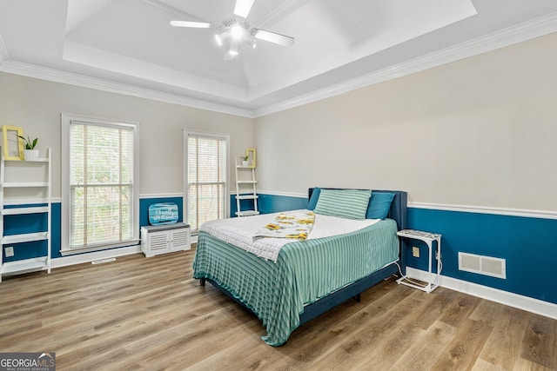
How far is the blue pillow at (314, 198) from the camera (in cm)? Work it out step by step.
Edge pixels: (317, 187), (310, 210)
Actual size ≈ 38.7 cm
Size in the image = √((317 - 310)² + (210 - 187)²) = 24 px
Focal length ≈ 260 px
Distance from the camera = focal length · actual size / size in the image = 260 · 38.7 / 24 = 419.2 cm
